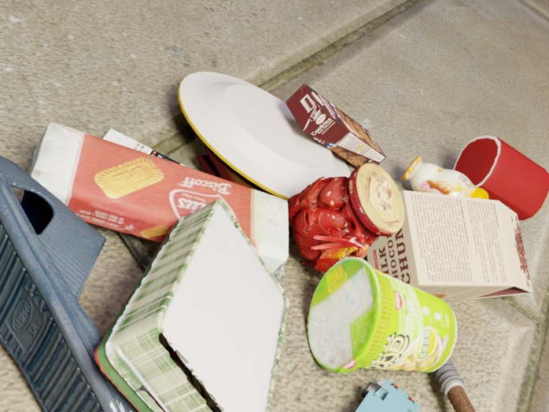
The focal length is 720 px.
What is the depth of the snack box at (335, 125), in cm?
85.4
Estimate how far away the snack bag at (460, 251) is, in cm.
77.2
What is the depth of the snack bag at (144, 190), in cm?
62.0
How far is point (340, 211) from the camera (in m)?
0.637
